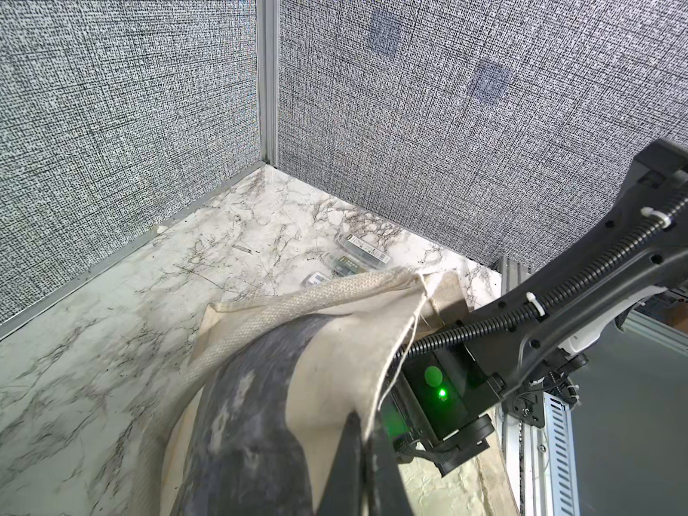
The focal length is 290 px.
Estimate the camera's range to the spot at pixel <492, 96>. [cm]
55.3 cm
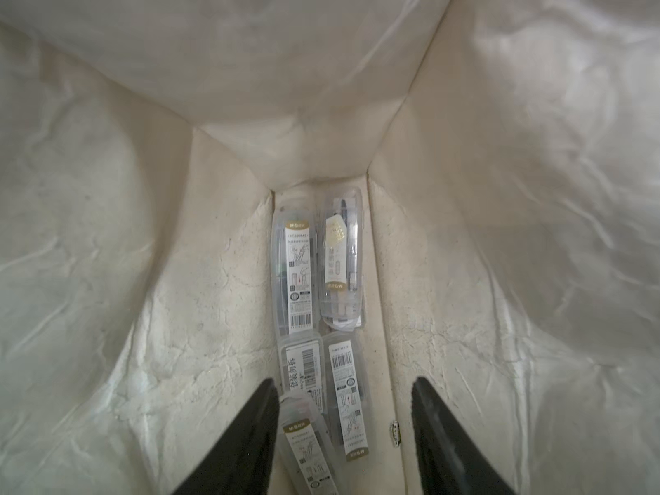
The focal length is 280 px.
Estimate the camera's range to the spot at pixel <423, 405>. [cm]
8.7 cm
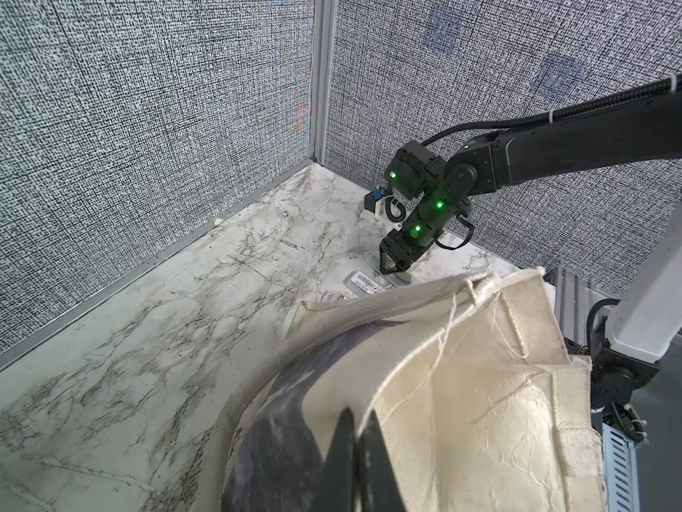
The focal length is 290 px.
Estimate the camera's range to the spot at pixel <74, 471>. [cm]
33.3 cm
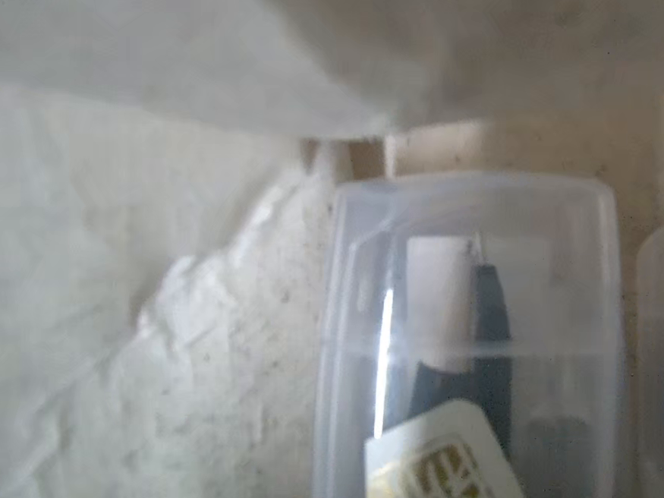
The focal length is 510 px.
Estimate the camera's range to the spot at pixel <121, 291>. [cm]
8.8 cm
